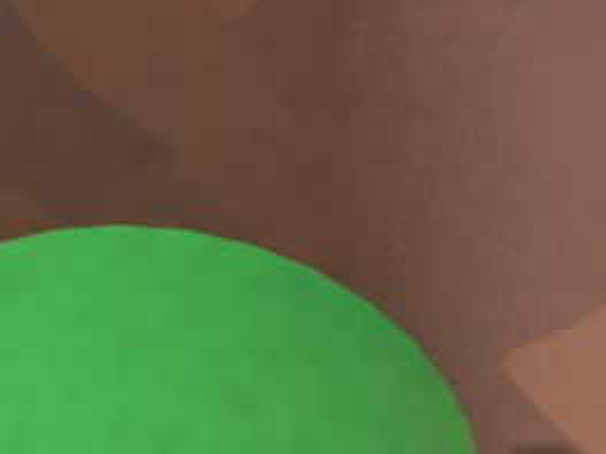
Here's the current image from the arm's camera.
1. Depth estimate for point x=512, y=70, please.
0.111 m
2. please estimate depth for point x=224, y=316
0.107 m
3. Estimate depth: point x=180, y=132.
0.116 m
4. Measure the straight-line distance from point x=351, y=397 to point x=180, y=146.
0.035 m
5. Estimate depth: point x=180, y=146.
0.117 m
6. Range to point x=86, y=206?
0.121 m
